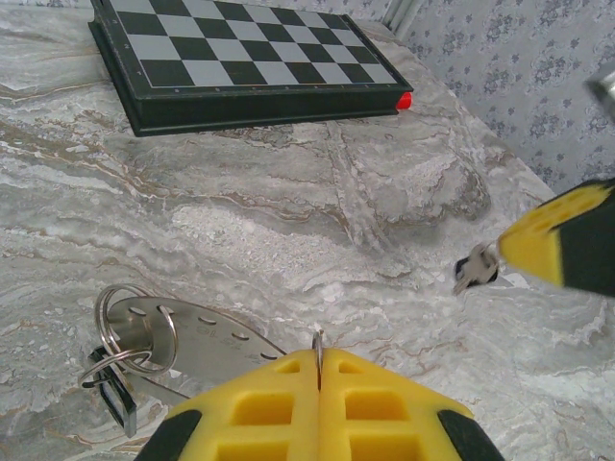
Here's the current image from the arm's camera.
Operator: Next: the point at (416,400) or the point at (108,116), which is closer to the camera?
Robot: point at (416,400)
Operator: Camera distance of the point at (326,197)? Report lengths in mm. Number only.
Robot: 391
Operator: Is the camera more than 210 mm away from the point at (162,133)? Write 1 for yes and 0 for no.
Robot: 1
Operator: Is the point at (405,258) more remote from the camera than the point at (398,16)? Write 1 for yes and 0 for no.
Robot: 0
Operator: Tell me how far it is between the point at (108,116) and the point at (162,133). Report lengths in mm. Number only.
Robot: 51
